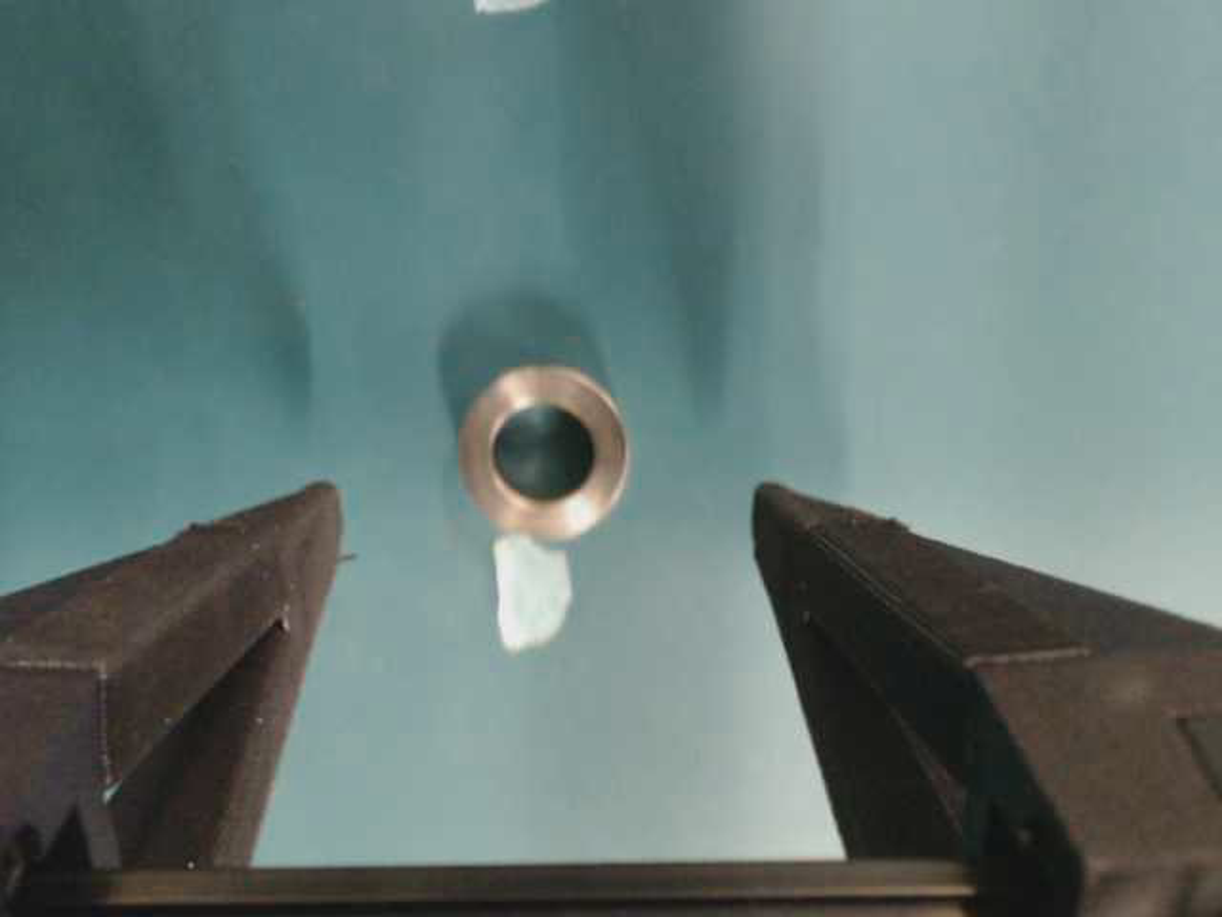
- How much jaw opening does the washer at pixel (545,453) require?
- Somewhere near 2.3 centimetres.
